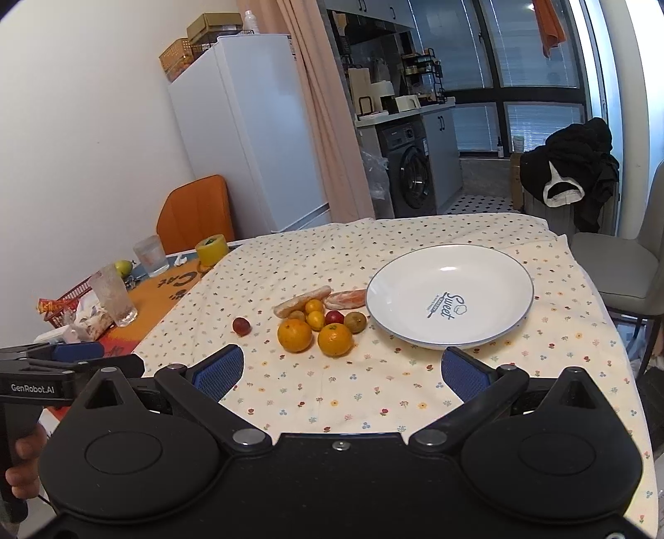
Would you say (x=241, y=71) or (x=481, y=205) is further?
(x=481, y=205)

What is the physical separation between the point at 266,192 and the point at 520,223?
0.938 m

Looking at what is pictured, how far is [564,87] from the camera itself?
1.670m

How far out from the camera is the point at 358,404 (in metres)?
0.283

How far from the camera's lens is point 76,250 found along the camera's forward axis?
39.13 inches

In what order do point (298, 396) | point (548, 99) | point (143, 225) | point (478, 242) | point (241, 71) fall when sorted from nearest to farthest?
point (298, 396), point (478, 242), point (241, 71), point (143, 225), point (548, 99)

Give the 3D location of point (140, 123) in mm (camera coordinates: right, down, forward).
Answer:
(-965, -721, 1126)

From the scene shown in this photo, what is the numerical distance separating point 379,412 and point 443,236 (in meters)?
0.378

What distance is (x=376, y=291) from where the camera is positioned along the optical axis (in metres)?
0.395

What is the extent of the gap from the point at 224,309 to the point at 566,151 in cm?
124.9

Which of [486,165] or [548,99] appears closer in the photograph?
[548,99]

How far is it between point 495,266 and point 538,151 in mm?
985

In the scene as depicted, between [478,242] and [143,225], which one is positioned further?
[143,225]

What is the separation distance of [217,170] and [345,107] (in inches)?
25.91

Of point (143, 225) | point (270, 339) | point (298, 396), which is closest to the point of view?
point (298, 396)

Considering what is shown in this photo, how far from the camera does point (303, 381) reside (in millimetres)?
328

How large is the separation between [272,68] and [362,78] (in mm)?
752

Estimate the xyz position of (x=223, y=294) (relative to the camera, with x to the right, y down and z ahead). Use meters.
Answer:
(-0.222, 0.040, 0.555)

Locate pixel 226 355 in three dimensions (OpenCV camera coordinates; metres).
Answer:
(-0.045, 0.032, 0.112)

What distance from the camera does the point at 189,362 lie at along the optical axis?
40.1 cm

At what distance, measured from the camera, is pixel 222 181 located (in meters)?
1.221

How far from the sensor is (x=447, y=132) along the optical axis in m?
2.330

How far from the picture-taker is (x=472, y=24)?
1.864 m
